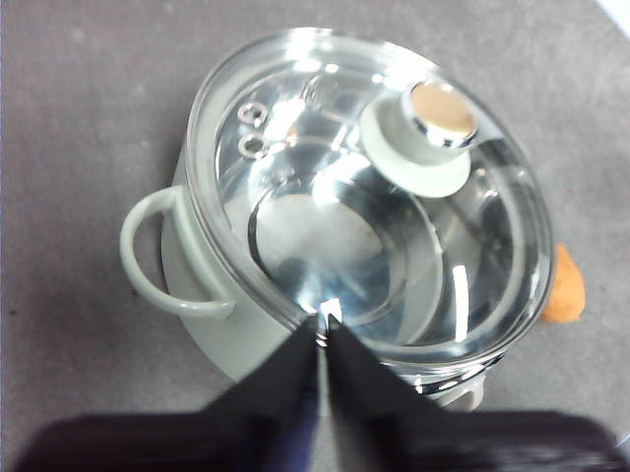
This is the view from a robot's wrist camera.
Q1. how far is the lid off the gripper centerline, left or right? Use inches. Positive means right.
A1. 1.5

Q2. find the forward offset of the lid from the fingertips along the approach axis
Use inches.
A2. 10.7

